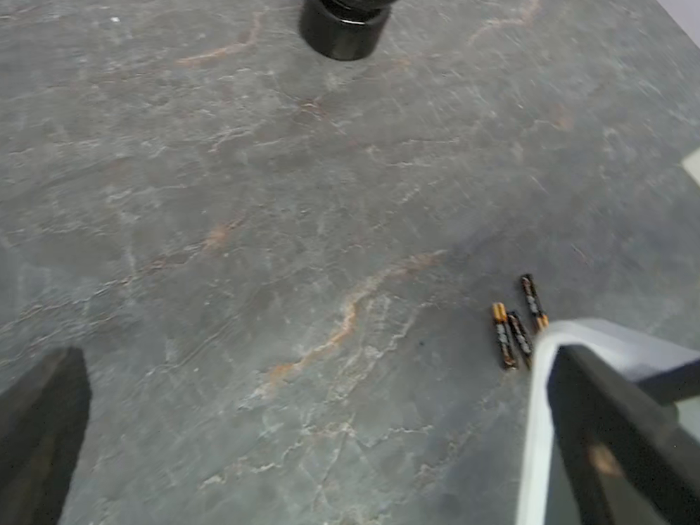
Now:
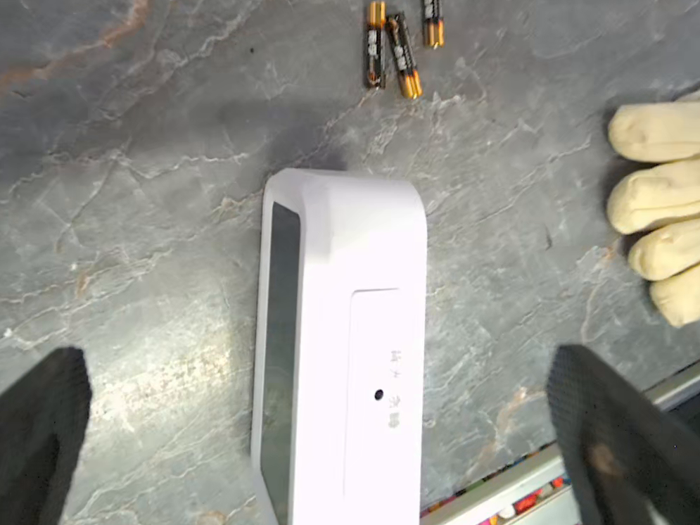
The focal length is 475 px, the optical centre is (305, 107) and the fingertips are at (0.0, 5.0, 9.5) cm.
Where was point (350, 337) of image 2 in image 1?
out of view
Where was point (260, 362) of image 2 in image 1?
out of view
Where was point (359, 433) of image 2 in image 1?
out of view
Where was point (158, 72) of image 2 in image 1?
[366, 362]
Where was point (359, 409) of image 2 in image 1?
out of view
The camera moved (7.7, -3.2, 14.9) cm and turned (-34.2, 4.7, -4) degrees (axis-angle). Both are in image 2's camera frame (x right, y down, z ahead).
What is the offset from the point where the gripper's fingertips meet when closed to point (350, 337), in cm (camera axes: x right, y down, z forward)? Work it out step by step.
In image 1: out of view, so can't triangulate
Depth by eye ~ 16.3 cm
Right of the camera ~ 1.5 cm
Down from the camera ~ 7.4 cm
From the fingertips = (right, down, depth) - fingertips = (1.5, 7.4, 16.3) - (0.0, 5.0, 9.5) = (1.5, 2.4, 6.8) cm
Would closing now pinch that exact spot? no
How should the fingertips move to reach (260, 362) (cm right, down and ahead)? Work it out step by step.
In image 1: out of view, so can't triangulate
Depth by eye ~ 21.7 cm
Right of the camera ~ -2.1 cm
Down from the camera ~ 10.9 cm
From the fingertips = (right, down, depth) - fingertips = (-2.1, 10.9, 21.7) - (0.0, 5.0, 9.5) = (-2.1, 5.9, 12.2) cm
Would closing now pinch that exact spot? no
